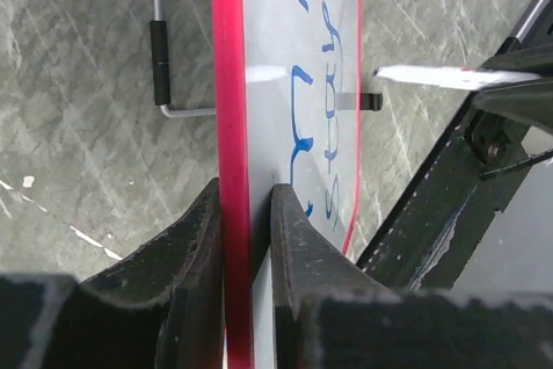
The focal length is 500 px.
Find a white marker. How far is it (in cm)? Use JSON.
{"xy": [444, 77], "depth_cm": 23.0}
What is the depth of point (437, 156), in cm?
46.8
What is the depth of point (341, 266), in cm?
8.6
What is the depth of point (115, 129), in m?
0.312
